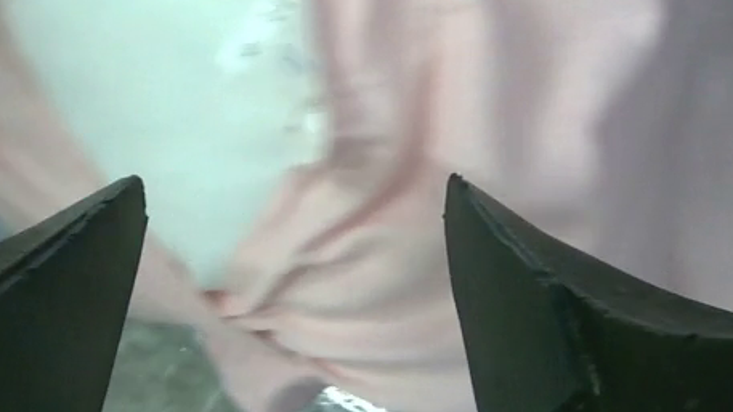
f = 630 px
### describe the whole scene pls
A close, blurry view of soft pale pink fabric with folds and creases, with a smooth pale whitish-green area at the upper left. Two dark gripper fingers come in from the lower left and lower right. A bit of grey-green surface shows at the bottom.

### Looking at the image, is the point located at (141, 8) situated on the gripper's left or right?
Left for the point located at (141, 8).

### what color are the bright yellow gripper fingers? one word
Black

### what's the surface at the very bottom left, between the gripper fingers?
It's a blurry grey-green surface with a few bright glints, but I can't tell what it's made of.

